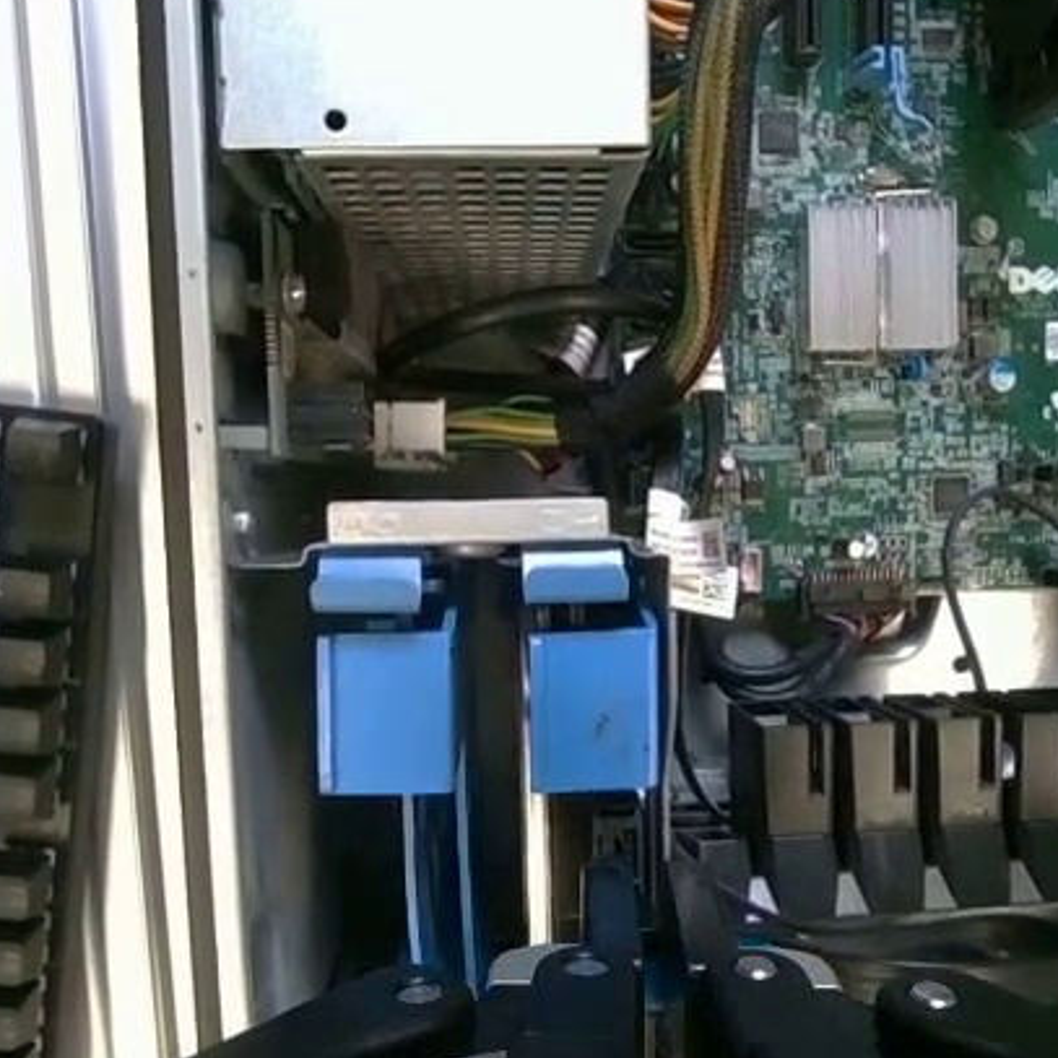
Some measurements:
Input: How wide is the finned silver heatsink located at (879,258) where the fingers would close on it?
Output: roughly 44 millimeters
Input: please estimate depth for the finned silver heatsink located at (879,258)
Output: roughly 294 millimeters
